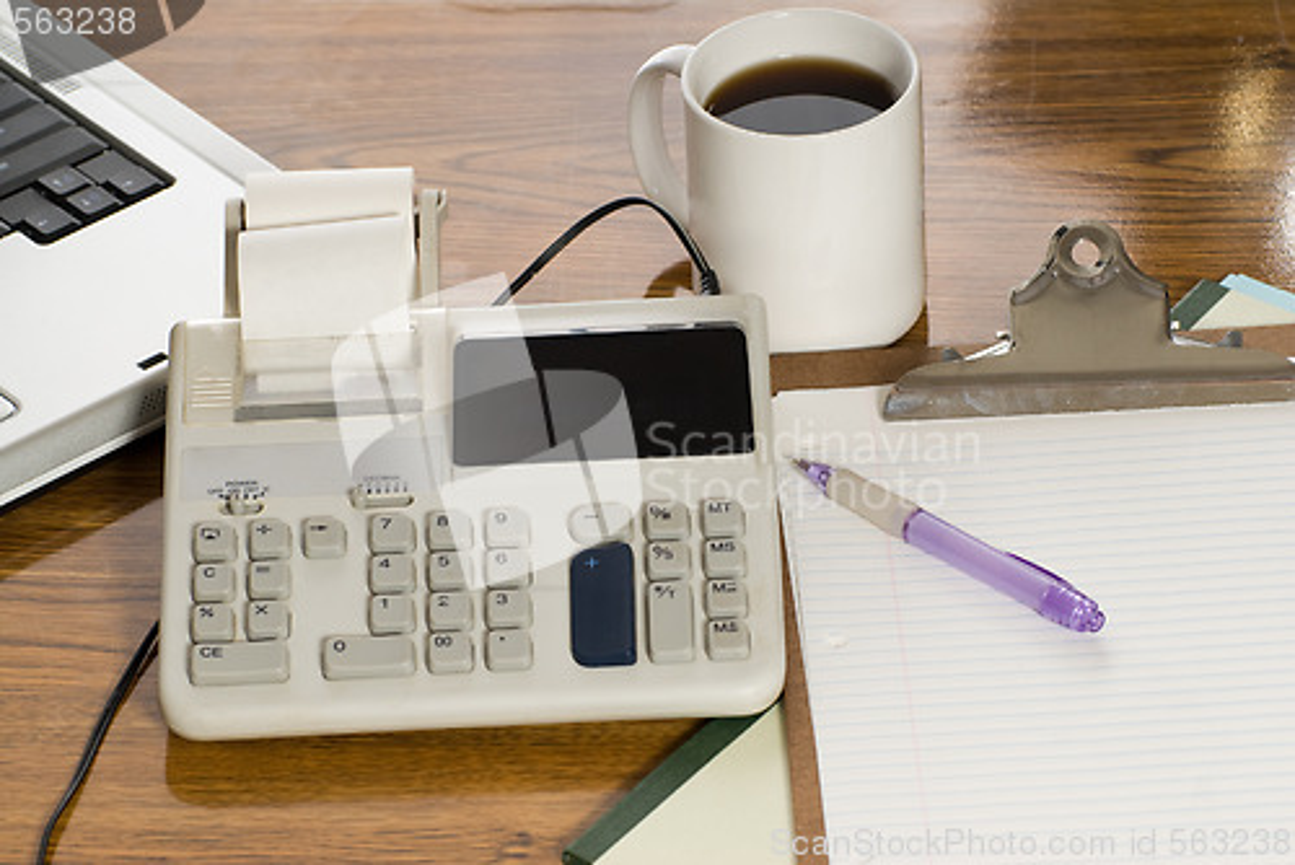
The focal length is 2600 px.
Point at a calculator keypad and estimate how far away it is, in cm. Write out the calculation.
Position in the image: (454, 599)
Opposite edges: (195, 604), (744, 578)
Span in the image = sqrt((744 - 195)**2 + (604 - 578)**2) = 550 px
True span ~ 18.3 cm
Depth = focal length * true span / span in the image = 2600 * 18.3 / 550 = 86.5 cm
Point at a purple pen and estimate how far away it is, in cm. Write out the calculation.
Position in the image: (959, 547)
Opposite edges: (793, 462), (1102, 625)
Span in the image = sqrt((1102 - 793)**2 + (625 - 462)**2) = 349 px
True span ~ 12.0 cm
Depth = focal length * true span / span in the image = 2600 * 12.0 / 349 = 89.4 cm
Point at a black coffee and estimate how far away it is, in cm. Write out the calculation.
Position in the image: (801, 97)
Opposite edges: (705, 104), (894, 94)
Span in the image = sqrt((894 - 705)**2 + (104 - 94)**2) = 189 px
True span ~ 7.1 cm
Depth = focal length * true span / span in the image = 2600 * 7.1 / 189 = 97.7 cm
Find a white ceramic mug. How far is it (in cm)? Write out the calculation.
Position in the image: (799, 182)
Opposite edges: (716, 32), (887, 343)
Span in the image = sqrt((887 - 716)**2 + (343 - 32)**2) = 355 px
True span ~ 13.0 cm
Depth = focal length * true span / span in the image = 2600 * 13.0 / 355 = 95.2 cm
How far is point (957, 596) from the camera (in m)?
0.889
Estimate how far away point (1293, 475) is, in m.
0.912
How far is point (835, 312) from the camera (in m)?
0.968
